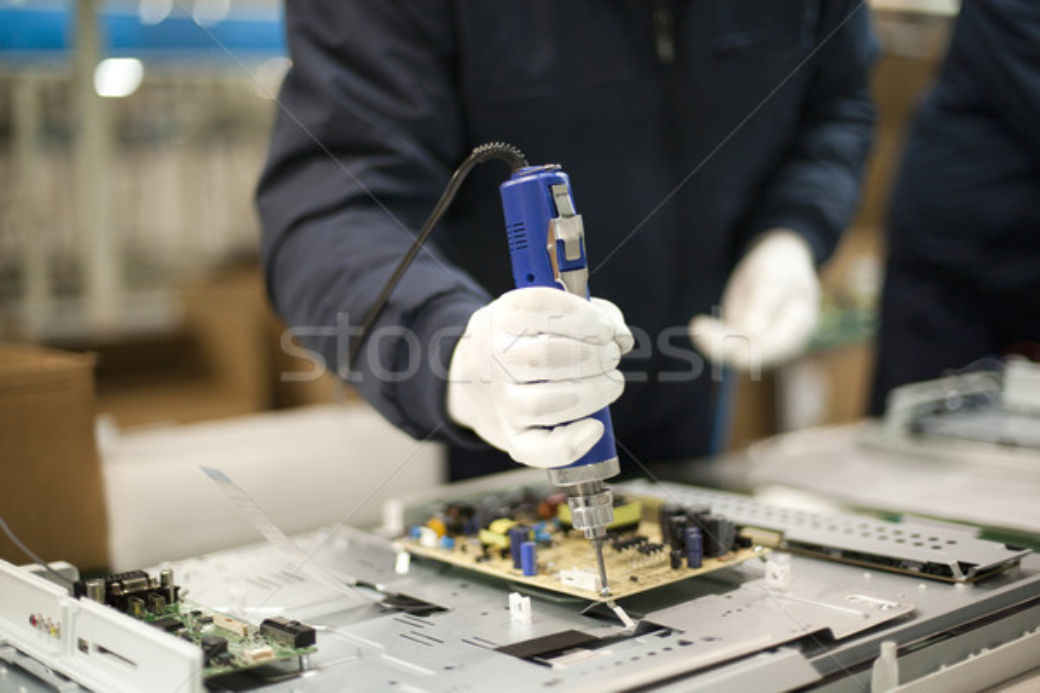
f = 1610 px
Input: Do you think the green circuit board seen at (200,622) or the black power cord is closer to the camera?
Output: Comparing the green circuit board seen at (200,622) with the black power cord, the nearer to the camera is the green circuit board.
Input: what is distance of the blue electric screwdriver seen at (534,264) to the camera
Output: In this image, the depth of the blue electric screwdriver seen at (534,264) is roughly 0.98 m.
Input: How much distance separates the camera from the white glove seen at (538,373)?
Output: From the look of it, the white glove seen at (538,373) is 0.99 m from the camera.
